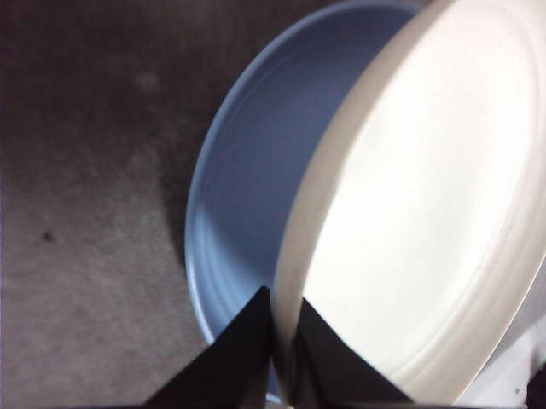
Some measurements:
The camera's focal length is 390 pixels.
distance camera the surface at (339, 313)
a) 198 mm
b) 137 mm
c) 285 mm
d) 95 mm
b)
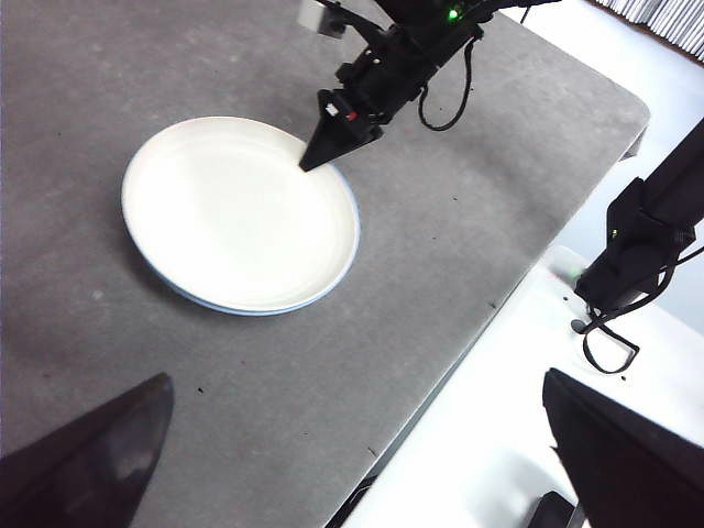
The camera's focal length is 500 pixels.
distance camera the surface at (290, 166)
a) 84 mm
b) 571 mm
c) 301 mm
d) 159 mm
b)
